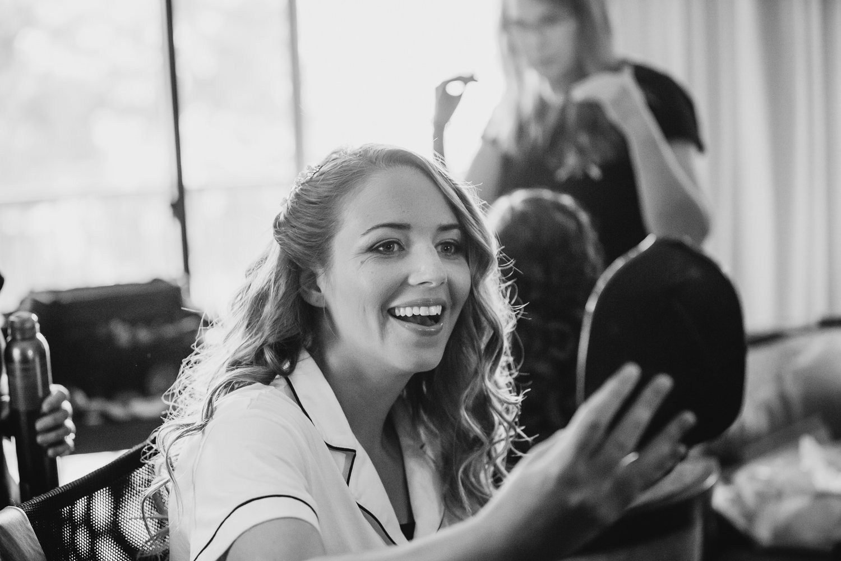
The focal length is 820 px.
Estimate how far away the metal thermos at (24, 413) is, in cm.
131.1
